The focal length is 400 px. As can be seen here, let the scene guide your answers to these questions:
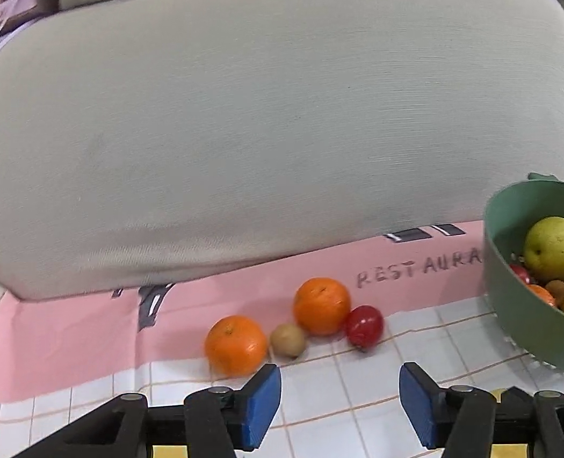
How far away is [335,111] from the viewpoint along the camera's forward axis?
0.37 meters

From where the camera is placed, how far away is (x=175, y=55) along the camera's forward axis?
1.140 feet

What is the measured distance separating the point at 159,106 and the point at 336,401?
0.30 m

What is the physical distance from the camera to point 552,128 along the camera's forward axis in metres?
0.40

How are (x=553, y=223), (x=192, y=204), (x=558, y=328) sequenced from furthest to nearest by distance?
(x=192, y=204) > (x=553, y=223) > (x=558, y=328)

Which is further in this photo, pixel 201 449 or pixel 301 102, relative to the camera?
pixel 301 102

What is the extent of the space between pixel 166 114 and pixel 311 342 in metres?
0.24

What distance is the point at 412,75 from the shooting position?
37.0 centimetres

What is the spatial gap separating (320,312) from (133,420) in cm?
22.9

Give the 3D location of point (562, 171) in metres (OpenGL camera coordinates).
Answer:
(0.354, 0.085, -0.422)

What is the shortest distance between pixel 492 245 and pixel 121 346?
31.4cm

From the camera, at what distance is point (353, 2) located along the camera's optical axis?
0.35 m

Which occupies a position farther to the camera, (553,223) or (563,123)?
(563,123)

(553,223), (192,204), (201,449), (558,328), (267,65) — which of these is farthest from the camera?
(192,204)

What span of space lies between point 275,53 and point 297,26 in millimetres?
36

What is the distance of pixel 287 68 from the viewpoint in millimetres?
359

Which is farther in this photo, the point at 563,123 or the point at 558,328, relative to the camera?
the point at 563,123

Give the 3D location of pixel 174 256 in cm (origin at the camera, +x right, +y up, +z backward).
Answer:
(-11.1, -2.7, -40.4)

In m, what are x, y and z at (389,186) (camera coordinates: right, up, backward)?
(0.110, 0.045, -0.403)

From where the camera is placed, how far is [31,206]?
1.205 feet

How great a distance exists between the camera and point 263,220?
1.314 feet

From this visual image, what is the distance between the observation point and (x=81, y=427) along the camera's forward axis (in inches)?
2.98

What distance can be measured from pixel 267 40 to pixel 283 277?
227 mm
